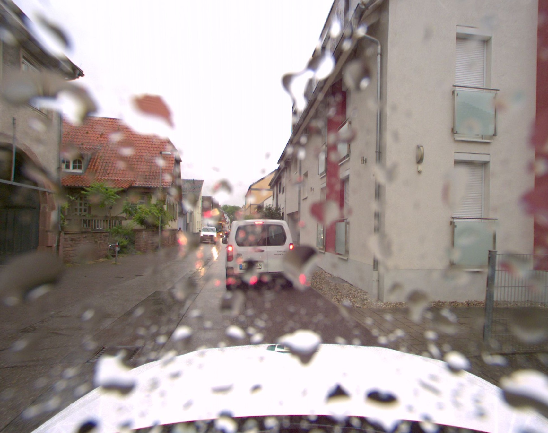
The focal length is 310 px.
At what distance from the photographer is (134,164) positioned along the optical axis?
22640 millimetres

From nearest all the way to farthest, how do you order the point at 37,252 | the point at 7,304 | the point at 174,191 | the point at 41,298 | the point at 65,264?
the point at 7,304 → the point at 41,298 → the point at 37,252 → the point at 65,264 → the point at 174,191

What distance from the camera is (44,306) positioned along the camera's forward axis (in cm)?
584

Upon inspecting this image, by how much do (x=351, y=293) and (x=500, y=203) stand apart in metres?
3.94

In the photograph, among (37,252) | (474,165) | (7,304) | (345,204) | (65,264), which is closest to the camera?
(7,304)

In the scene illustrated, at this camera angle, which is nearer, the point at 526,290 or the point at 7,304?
the point at 7,304

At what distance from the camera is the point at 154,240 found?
20.1m

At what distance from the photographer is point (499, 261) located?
6.75 meters

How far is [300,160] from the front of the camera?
1701cm

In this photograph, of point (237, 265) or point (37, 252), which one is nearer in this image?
point (237, 265)

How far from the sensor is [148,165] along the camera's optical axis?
23001 millimetres

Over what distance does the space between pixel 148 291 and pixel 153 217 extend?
1285 centimetres

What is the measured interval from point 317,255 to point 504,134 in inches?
297

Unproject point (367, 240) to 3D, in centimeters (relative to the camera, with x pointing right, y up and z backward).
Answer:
(230, -58, -750)

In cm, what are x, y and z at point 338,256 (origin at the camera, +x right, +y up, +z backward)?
(207, -126, -979)

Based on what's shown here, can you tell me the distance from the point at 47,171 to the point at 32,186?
100 cm

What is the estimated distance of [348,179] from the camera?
30.9 ft

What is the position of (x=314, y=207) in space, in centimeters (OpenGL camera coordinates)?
(178, 38, -1353)

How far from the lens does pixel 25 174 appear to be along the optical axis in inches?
435

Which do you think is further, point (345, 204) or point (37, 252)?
point (37, 252)

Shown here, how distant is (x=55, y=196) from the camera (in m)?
11.4

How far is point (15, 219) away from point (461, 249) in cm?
1336

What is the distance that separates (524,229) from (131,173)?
72.3 ft
